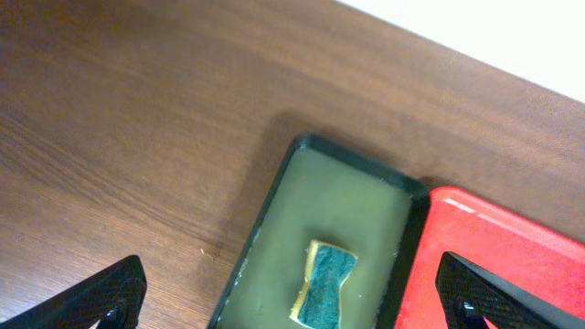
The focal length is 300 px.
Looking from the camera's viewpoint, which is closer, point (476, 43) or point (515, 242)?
point (515, 242)

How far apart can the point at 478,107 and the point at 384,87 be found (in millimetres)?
153

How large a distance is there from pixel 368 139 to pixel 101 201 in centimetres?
35.2

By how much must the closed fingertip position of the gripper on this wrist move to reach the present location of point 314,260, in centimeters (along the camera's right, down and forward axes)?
(2.6, 7.7, 24.8)

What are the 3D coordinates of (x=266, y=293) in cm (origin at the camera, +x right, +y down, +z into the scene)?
(-3.2, 15.1, 34.9)

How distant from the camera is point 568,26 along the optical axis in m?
0.379

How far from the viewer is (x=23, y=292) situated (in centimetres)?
32.2

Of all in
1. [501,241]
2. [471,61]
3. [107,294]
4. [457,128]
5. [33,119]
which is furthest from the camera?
[471,61]

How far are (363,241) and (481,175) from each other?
205 millimetres

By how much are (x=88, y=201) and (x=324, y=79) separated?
346 millimetres

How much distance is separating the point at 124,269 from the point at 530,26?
529 millimetres

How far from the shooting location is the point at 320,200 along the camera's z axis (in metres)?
0.384

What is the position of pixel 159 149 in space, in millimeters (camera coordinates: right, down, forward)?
(-171, -20, 379)

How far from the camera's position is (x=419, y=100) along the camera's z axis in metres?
0.444

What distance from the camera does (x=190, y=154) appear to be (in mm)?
382

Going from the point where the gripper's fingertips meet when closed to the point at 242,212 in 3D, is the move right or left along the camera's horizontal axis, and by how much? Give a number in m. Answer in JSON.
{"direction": "left", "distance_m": 0.063}

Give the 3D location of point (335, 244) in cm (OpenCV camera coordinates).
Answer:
(5.3, 9.9, 37.3)

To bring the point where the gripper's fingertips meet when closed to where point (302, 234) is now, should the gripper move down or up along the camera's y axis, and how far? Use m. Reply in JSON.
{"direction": "down", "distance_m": 0.052}

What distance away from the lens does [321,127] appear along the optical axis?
0.413 m

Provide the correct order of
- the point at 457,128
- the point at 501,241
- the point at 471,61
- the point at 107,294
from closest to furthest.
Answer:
the point at 107,294 → the point at 501,241 → the point at 457,128 → the point at 471,61

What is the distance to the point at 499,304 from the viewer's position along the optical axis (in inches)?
2.68

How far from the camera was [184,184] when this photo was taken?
372 millimetres

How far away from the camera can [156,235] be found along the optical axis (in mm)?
353

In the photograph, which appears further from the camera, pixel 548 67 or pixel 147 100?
pixel 548 67

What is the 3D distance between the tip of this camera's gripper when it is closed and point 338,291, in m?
0.274

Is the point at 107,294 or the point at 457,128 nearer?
the point at 107,294

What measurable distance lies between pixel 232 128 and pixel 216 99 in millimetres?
48
